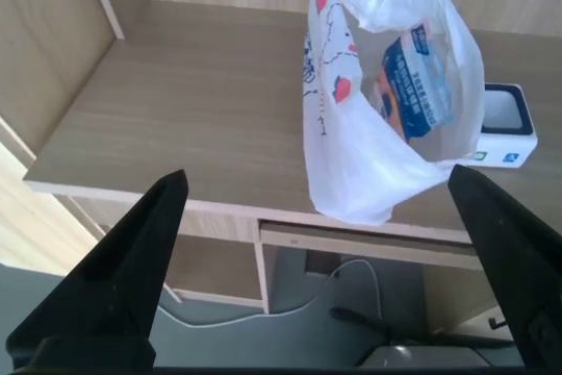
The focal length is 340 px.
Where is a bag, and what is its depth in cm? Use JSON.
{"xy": [372, 170], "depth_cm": 33.9}
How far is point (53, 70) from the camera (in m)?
0.518
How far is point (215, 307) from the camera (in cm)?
106.9
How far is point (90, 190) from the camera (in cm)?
45.8
